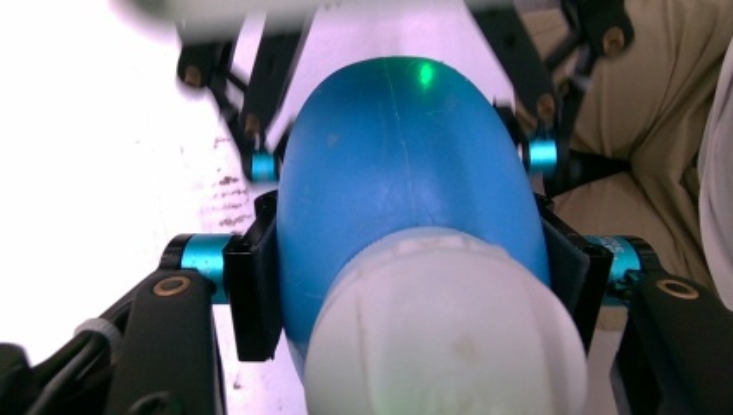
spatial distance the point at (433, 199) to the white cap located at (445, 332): 30 millimeters
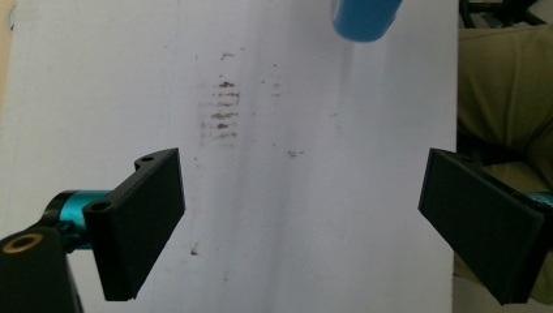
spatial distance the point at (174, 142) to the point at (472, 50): 417 millimeters
